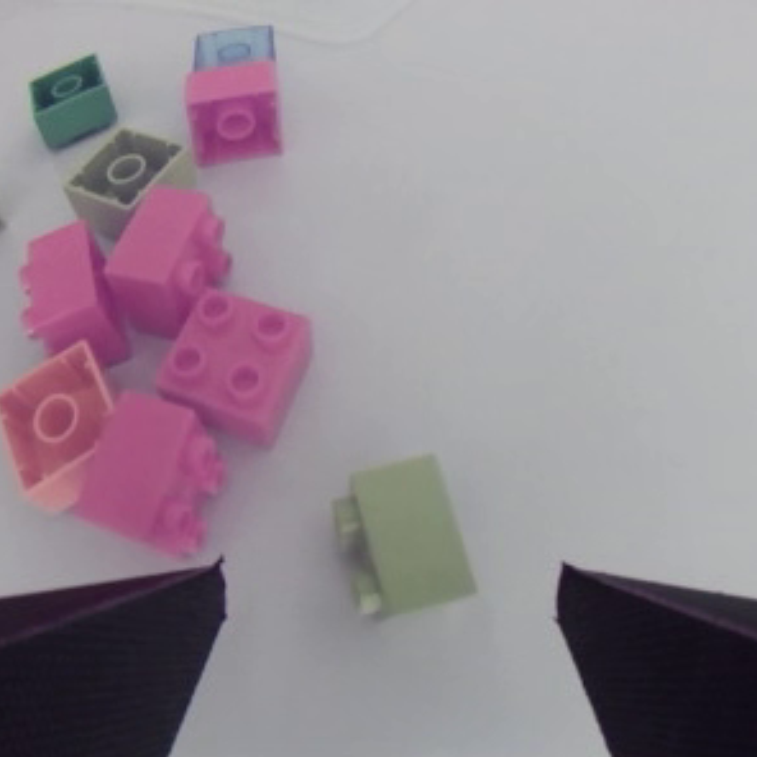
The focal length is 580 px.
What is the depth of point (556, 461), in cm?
15.9
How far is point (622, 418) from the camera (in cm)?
16.6
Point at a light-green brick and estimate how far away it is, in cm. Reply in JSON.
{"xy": [410, 533], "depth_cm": 11.8}
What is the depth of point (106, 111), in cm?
18.2
